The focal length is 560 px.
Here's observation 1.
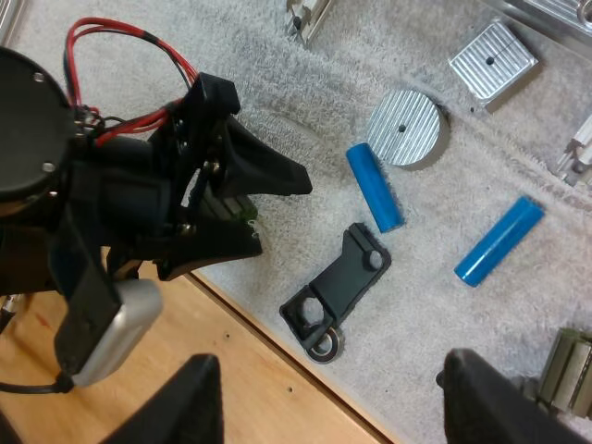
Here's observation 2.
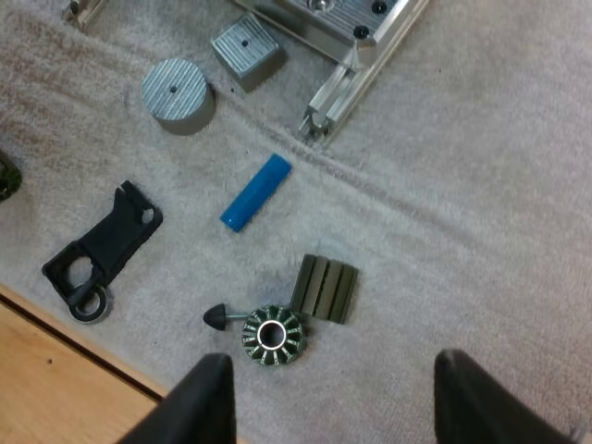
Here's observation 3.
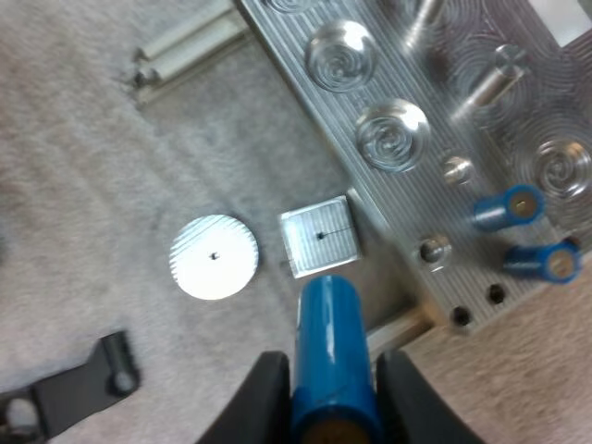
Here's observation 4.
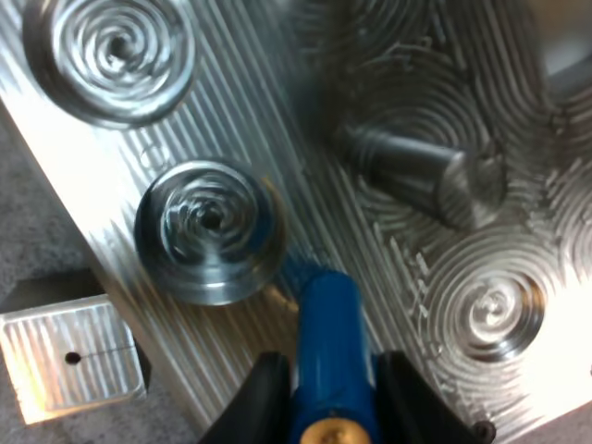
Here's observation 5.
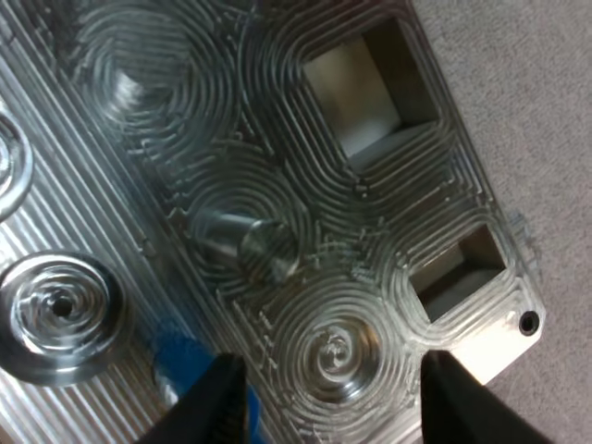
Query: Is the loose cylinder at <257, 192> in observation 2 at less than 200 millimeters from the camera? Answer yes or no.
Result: no
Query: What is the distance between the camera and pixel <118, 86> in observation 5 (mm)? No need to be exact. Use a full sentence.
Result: The image puts pixel <118, 86> in observation 5 at a depth of 167 millimeters.
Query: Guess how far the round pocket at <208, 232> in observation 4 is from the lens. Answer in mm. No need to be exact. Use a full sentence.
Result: The distance between the lens and the round pocket at <208, 232> in observation 4 is 157 millimeters.
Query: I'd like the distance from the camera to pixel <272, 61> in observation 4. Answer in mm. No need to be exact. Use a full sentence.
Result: Relative to the camera, pixel <272, 61> in observation 4 sits at a depth of 146 millimeters.
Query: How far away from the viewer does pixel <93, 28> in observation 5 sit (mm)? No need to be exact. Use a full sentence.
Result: Pixel <93, 28> in observation 5 has a depth from the camera of 164 millimeters.
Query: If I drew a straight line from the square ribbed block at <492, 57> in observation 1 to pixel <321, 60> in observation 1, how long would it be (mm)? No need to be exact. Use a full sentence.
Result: The distance from the square ribbed block at <492, 57> in observation 1 to pixel <321, 60> in observation 1 is 134 millimeters.
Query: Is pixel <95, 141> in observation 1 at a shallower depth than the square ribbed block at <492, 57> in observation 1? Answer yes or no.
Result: yes
